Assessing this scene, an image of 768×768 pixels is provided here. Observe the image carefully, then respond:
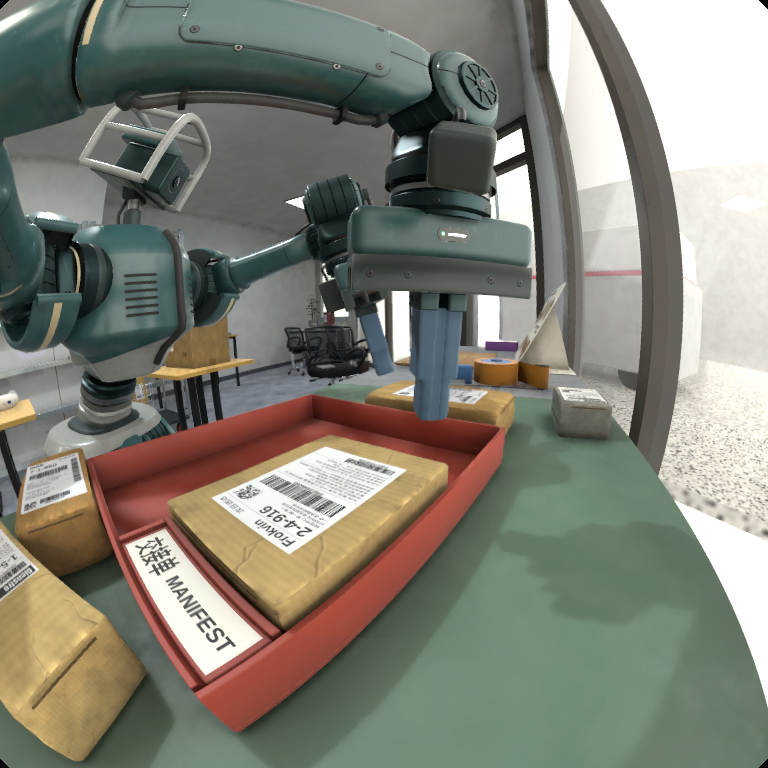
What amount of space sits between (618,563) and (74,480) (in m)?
0.427

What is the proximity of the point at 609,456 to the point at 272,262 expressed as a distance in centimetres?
67.7

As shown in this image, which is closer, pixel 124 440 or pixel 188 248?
pixel 124 440

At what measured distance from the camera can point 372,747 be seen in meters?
0.071

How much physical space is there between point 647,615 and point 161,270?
2.128 ft

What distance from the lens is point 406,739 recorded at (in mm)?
75

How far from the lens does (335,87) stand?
109mm

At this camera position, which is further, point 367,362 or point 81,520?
point 367,362

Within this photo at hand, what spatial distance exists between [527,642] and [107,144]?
367.6 centimetres

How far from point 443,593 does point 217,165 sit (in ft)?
13.017

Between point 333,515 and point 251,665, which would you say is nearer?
point 251,665

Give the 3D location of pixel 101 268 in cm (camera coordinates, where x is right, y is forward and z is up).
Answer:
(-38.5, 30.1, 15.7)

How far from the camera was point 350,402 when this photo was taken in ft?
1.447

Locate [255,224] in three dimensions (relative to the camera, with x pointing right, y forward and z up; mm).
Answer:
(-2324, 5045, 2884)

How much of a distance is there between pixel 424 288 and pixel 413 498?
4.76 inches

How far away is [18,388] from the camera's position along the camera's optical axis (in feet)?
4.706

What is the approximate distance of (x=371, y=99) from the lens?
0.121m

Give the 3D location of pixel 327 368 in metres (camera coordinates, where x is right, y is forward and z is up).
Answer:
(-0.531, 3.004, 0.146)

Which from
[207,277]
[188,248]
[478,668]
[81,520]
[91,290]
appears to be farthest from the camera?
[188,248]

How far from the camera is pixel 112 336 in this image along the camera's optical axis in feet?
1.128

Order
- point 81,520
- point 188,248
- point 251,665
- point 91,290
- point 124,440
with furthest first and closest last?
point 188,248 > point 124,440 > point 91,290 > point 81,520 > point 251,665

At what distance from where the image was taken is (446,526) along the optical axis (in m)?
0.213

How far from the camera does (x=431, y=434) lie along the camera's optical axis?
37.3cm
